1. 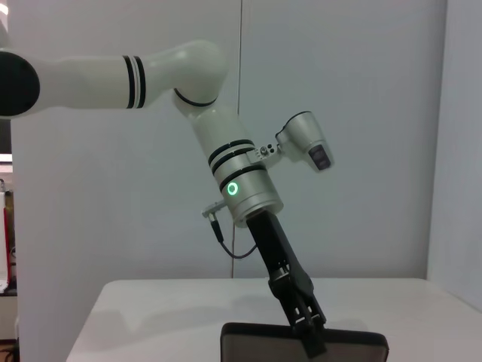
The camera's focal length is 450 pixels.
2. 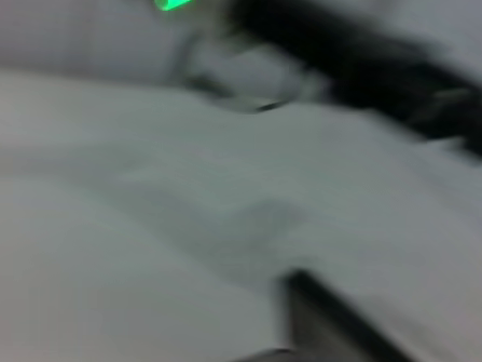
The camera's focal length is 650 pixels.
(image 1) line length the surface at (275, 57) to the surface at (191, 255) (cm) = 39
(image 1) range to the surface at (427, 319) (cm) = 73
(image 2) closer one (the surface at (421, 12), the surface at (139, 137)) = surface at (139, 137)
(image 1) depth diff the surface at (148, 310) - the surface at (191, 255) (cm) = -16
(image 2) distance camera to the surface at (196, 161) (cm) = 70
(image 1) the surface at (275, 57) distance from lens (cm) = 82
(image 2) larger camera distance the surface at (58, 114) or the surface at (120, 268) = surface at (58, 114)
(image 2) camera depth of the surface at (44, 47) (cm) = 79
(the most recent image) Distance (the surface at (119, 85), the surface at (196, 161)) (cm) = 18
